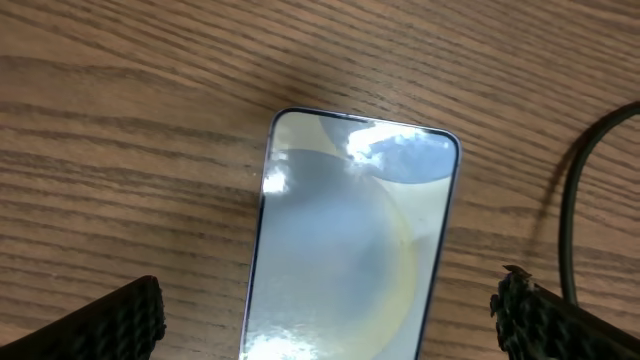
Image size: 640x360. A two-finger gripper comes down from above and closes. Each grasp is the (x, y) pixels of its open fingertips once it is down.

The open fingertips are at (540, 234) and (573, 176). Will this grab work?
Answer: No

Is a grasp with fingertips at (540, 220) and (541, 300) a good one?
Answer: No

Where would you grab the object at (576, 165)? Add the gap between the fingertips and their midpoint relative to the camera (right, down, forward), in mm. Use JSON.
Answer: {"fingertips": [[527, 195], [585, 215]], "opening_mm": 27, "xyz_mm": [98, 10, 134]}

